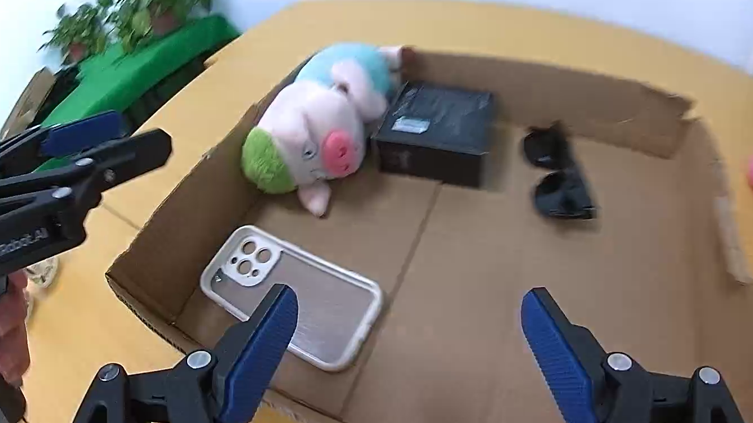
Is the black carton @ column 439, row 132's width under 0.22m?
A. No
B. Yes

B

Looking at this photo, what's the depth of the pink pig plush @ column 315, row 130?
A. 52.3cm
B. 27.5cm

B

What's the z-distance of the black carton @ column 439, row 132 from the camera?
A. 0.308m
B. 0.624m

A

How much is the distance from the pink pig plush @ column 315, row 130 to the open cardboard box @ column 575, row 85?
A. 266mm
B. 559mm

A

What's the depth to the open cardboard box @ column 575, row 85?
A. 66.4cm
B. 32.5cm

B

